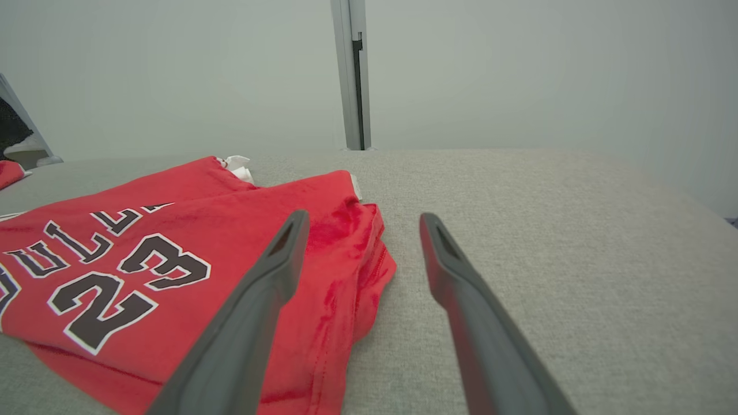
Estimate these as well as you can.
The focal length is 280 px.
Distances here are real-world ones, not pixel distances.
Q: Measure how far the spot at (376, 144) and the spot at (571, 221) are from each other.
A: 52.2 cm.
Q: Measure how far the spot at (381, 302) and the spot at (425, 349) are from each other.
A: 4.0 cm.
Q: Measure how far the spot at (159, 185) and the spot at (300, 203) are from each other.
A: 15.3 cm.
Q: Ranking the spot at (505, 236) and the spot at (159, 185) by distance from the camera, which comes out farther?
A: The spot at (159, 185).
